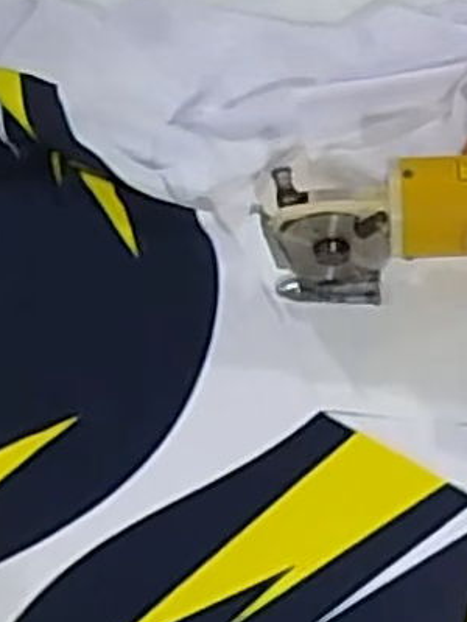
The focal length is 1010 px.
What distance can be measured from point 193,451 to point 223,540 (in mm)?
56

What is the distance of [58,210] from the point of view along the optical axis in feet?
2.27

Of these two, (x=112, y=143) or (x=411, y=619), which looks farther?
(x=112, y=143)

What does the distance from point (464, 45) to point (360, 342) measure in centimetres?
22.5

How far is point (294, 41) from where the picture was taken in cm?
70.2

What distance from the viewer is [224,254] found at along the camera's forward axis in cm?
66.2

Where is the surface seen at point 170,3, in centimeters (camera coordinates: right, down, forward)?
(-4.6, -22.6, 73.7)

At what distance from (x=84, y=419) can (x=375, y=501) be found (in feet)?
0.61

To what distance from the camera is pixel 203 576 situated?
59.8cm

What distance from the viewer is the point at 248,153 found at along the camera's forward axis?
2.269 feet

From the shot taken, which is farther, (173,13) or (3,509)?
(173,13)

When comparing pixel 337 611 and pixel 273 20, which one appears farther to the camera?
pixel 273 20

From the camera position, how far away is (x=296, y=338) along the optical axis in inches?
25.19

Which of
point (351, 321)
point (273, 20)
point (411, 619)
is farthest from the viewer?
point (273, 20)

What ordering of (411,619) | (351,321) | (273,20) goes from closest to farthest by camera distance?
(411,619)
(351,321)
(273,20)

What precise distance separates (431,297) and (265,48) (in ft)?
0.71

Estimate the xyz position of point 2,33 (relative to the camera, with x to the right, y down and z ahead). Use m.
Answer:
(-0.163, -0.197, 0.717)

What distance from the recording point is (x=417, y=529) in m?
0.60

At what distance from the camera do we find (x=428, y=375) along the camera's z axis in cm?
62.6

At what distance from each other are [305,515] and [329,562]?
0.03 metres

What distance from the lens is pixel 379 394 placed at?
626 millimetres

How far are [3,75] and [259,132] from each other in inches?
7.07

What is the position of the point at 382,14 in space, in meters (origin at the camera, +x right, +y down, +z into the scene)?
(0.103, -0.206, 0.686)
